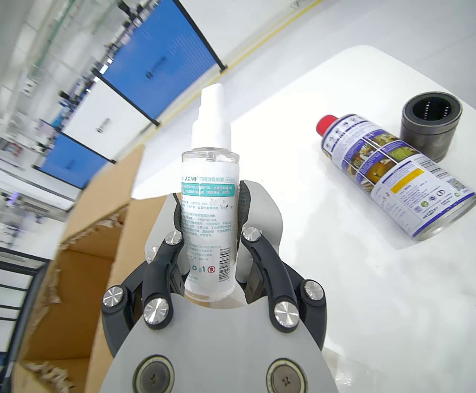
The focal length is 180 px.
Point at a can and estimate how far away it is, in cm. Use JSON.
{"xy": [394, 175], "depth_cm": 16.2}
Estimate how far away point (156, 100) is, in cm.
280.4
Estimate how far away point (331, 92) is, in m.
0.340
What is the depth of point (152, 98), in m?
2.780
